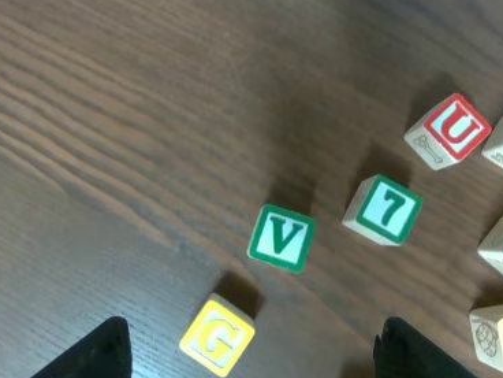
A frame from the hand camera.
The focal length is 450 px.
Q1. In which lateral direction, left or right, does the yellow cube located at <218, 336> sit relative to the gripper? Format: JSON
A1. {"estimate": "left"}

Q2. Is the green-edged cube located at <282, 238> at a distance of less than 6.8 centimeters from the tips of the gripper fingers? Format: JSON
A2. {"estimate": false}

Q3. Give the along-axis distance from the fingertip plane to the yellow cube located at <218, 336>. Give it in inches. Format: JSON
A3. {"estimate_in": 4.0}

